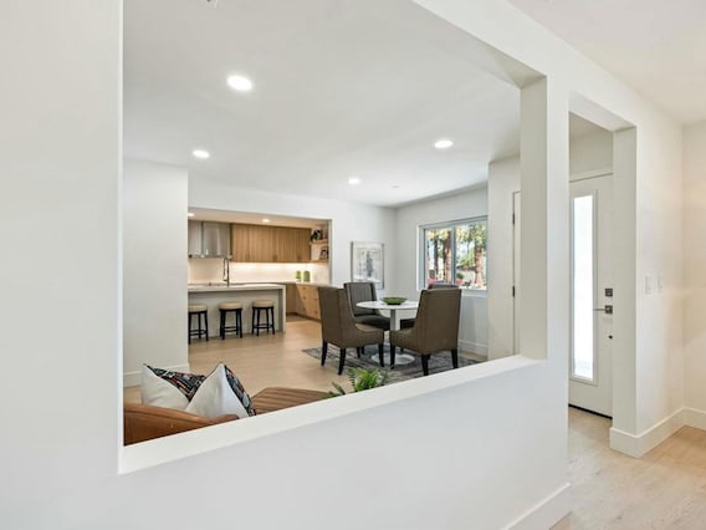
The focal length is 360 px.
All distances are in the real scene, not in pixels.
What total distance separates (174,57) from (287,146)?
1545mm

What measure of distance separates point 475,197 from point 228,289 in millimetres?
4405

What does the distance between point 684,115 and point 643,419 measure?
2.32 meters

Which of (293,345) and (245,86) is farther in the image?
(293,345)

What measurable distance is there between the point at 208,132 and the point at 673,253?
13.1ft

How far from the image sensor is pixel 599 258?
10.1 ft

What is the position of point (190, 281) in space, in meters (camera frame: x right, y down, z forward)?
(-3.49, 0.36, 7.69)

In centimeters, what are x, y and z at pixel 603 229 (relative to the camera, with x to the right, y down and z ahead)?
(215, -31, 304)

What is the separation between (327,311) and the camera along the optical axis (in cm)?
431

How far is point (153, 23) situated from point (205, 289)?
4.95m

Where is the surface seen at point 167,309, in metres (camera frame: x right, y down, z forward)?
(-2.20, 0.52, 4.24)

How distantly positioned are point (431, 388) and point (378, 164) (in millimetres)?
3244

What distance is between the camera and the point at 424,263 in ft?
21.4

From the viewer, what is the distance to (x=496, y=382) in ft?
5.10

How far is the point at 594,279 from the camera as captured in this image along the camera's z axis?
3.11 m

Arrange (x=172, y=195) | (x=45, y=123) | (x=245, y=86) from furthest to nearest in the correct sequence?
(x=172, y=195) > (x=245, y=86) > (x=45, y=123)

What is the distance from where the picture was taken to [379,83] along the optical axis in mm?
2307

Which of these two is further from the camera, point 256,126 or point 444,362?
point 444,362

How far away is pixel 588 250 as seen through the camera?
3.15 m

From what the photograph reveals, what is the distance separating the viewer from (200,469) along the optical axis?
2.91ft

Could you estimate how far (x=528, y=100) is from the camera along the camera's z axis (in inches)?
73.5

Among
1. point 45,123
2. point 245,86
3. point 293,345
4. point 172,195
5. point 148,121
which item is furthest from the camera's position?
point 293,345

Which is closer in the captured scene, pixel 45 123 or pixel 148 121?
pixel 45 123
